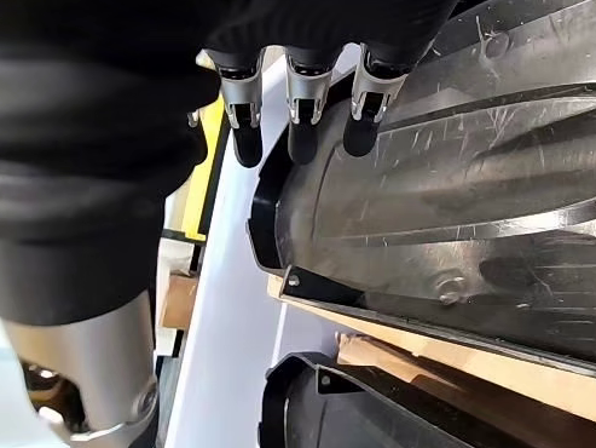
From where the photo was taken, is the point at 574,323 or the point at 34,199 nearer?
the point at 34,199

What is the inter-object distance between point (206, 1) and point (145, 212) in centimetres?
3.2

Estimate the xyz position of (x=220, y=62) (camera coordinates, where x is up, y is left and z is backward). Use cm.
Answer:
(5.4, 2.6, -12.5)

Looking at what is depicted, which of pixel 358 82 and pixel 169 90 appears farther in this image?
pixel 358 82

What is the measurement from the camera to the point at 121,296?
2.62 inches

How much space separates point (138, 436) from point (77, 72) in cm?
7.5

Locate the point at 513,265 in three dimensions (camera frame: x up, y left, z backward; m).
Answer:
(-0.017, -0.088, -0.161)

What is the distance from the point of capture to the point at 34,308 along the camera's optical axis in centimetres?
6.0

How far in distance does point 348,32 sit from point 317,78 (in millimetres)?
61

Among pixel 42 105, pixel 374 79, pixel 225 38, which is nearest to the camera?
pixel 42 105

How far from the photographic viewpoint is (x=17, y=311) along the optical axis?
60mm

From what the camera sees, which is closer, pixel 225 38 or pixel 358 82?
pixel 225 38

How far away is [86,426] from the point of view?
76mm

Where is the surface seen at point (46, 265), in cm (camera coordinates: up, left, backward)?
(-0.6, 3.8, -5.7)

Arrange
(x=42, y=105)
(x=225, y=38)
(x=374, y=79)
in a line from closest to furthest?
(x=42, y=105)
(x=225, y=38)
(x=374, y=79)

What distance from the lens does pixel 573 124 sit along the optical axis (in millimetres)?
157

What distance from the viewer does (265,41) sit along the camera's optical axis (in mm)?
81

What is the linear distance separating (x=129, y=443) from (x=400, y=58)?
0.117m

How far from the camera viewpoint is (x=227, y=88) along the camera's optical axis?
0.144 meters

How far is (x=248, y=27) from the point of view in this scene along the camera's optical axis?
0.245ft

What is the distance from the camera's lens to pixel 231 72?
13.4cm

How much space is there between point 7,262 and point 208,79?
41 millimetres

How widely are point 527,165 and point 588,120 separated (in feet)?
0.085
